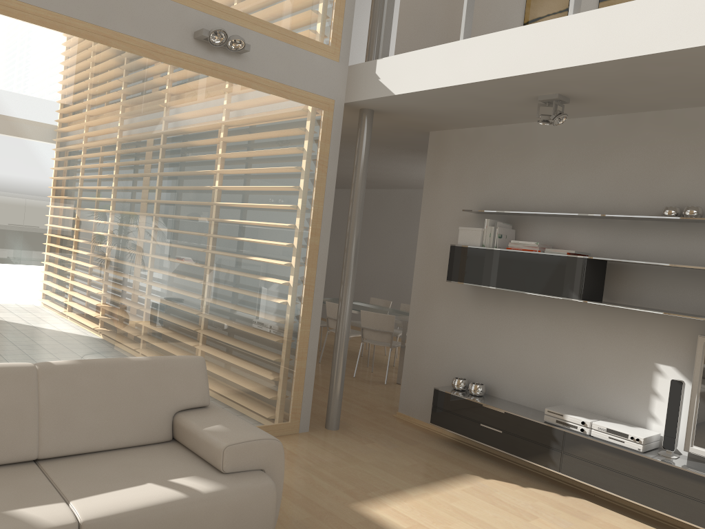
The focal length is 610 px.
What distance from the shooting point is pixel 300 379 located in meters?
4.92

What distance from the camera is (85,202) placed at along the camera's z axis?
3.70 meters

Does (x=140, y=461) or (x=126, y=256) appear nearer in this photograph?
(x=140, y=461)

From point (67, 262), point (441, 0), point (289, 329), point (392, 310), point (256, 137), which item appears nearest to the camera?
point (67, 262)

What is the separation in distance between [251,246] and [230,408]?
1212 mm

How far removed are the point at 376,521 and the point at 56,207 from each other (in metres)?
2.62

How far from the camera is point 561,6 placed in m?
4.75

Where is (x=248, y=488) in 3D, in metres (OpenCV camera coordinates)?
(-0.48, 1.03, 2.82)

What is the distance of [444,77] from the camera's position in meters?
4.16

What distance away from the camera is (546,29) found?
3.59 m

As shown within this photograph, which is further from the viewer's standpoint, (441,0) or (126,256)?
(441,0)

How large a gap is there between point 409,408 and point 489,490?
5.14 feet

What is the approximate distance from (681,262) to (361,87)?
2624 millimetres

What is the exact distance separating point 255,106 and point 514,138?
2.12 meters

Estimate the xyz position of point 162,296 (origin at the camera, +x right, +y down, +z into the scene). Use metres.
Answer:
(-1.27, 0.21, 4.09)

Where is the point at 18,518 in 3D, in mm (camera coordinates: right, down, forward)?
(-1233, 938, 2257)

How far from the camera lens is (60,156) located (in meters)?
3.59

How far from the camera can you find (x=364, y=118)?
16.6 ft

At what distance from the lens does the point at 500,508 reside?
12.7ft

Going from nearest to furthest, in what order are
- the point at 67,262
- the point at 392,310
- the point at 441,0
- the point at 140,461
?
the point at 140,461 → the point at 67,262 → the point at 441,0 → the point at 392,310

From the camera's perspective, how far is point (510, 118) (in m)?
4.84

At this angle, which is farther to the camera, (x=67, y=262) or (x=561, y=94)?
(x=561, y=94)

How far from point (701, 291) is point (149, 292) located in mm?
3563
